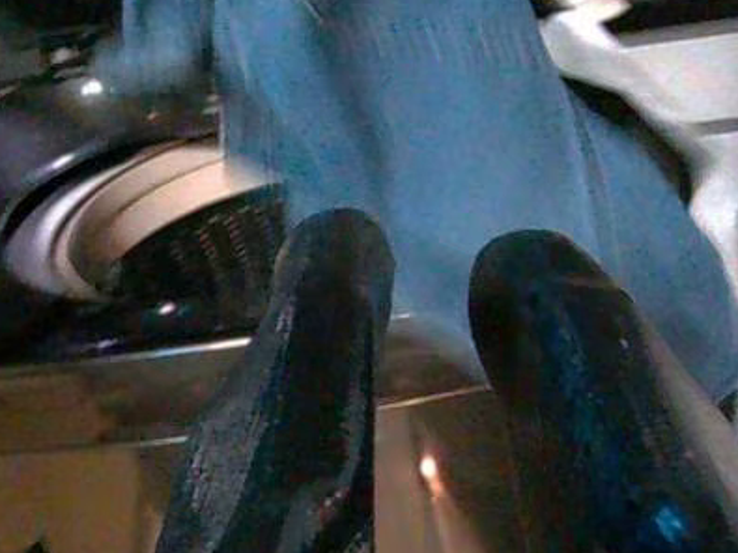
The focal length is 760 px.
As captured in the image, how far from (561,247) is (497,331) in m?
0.014

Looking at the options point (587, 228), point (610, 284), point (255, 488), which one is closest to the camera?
point (255, 488)

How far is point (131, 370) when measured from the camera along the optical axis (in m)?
0.386

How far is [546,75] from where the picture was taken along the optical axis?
27.7cm

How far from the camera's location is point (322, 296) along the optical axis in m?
0.079

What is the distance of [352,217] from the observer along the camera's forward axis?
0.340 ft

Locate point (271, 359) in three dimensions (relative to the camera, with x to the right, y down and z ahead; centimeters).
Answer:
(-0.9, 0.7, 7.0)

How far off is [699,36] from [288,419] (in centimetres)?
82.8

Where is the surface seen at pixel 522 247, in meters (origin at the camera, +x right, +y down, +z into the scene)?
(0.019, -0.004, 0.093)

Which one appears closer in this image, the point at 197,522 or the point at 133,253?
the point at 197,522

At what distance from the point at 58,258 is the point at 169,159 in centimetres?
15.4

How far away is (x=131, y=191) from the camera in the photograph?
2.464 feet

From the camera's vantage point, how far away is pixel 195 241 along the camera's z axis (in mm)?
765

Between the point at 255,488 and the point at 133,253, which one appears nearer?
the point at 255,488

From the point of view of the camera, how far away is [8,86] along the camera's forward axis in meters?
0.717

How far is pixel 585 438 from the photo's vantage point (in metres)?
0.064

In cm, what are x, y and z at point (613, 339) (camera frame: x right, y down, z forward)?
(2.3, 0.6, 7.1)

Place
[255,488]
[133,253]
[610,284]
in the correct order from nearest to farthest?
[255,488], [610,284], [133,253]

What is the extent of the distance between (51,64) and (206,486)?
766 millimetres

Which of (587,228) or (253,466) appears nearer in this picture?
(253,466)

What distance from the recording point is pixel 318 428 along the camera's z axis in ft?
0.209
